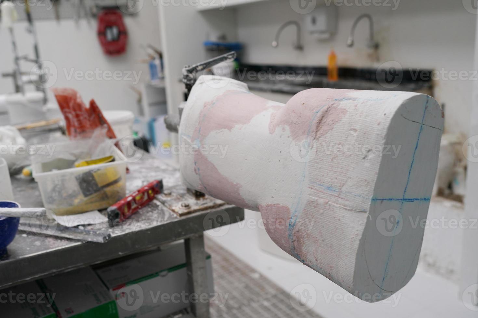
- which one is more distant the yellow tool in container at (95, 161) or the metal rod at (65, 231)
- The yellow tool in container.
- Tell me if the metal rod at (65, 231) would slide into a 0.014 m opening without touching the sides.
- No.
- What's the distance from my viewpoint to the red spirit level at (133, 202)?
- 1.74 m.
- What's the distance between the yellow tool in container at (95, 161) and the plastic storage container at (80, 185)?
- 0.16 m.
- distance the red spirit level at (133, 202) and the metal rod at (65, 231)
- 0.21 m.
